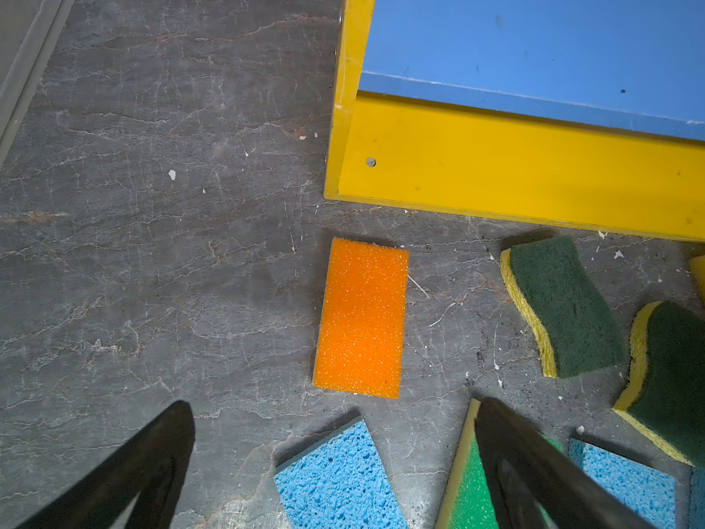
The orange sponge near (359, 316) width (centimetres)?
6.8cm
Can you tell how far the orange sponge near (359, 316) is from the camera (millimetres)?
242mm
